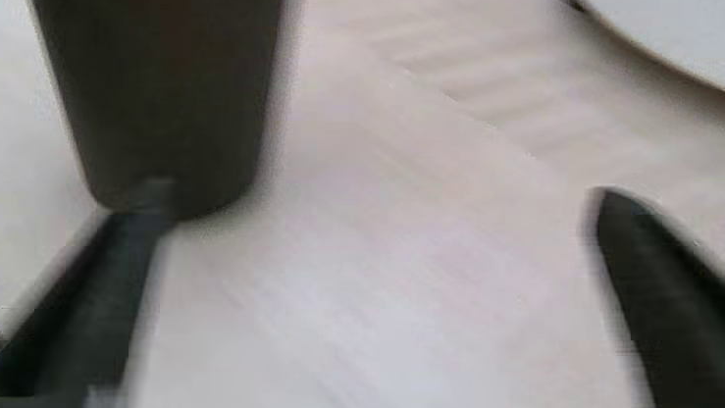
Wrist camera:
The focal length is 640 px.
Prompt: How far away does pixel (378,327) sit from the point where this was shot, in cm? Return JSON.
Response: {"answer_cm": 18.8}

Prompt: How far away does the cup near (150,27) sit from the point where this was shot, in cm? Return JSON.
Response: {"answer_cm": 16.6}

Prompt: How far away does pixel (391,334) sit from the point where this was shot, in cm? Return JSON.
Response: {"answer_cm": 18.7}

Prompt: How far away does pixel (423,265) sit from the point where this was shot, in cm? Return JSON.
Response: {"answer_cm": 21.0}

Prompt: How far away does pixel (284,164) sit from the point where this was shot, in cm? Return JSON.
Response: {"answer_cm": 24.0}

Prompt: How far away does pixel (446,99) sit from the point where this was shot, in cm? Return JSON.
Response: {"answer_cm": 28.9}

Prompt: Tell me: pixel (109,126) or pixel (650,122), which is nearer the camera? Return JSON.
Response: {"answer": "pixel (109,126)"}

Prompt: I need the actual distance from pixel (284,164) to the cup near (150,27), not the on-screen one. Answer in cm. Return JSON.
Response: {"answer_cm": 8.4}

